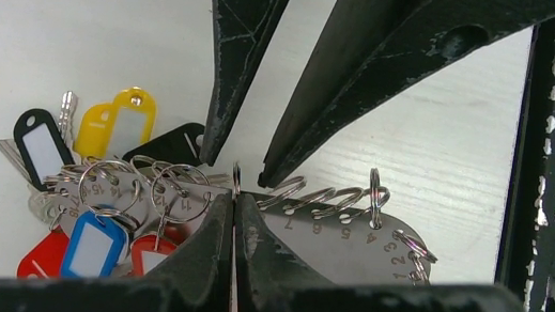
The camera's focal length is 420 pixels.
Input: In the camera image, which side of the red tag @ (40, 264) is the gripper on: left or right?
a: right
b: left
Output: a
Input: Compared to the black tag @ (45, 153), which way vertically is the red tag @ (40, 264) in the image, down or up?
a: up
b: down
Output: b
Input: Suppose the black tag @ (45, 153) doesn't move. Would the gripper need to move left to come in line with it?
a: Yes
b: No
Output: a
